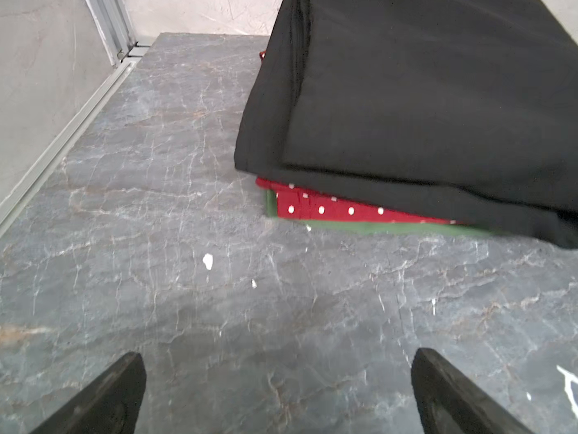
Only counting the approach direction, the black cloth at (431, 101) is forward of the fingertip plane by eighty-seven millimetres.
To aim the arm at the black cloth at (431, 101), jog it seventy-seven millimetres to the right and seventy-four millimetres up.
